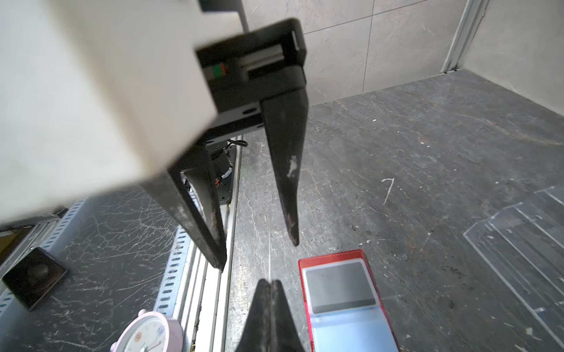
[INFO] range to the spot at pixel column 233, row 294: 0.323 m
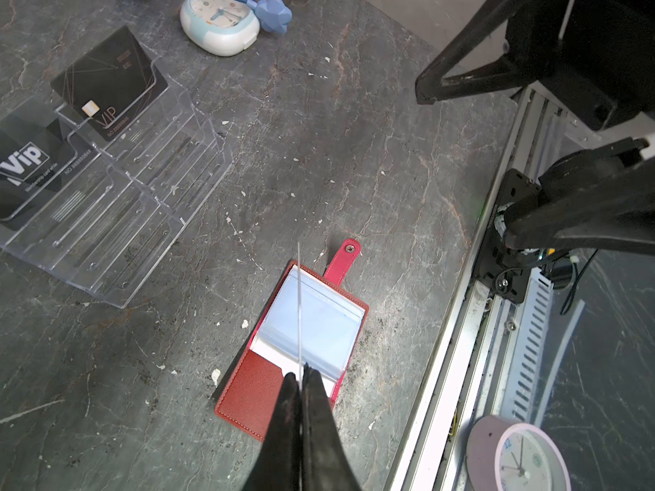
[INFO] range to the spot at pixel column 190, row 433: 0.246 m
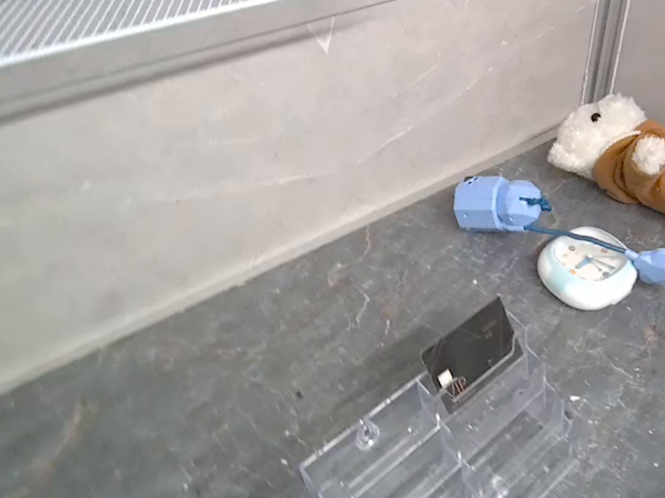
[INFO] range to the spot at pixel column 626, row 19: 0.748 m
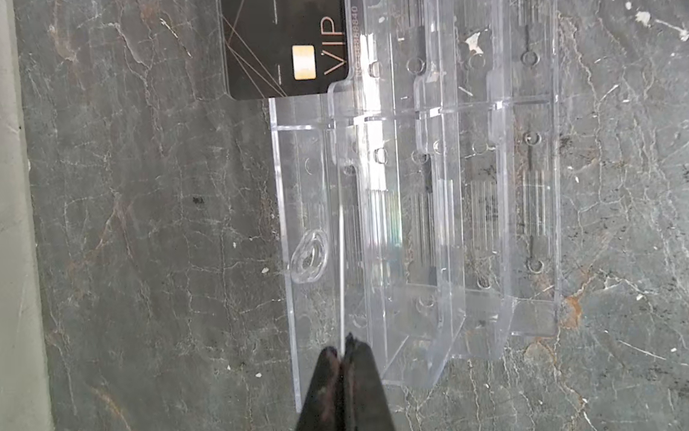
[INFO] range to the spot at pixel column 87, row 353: 0.364 m
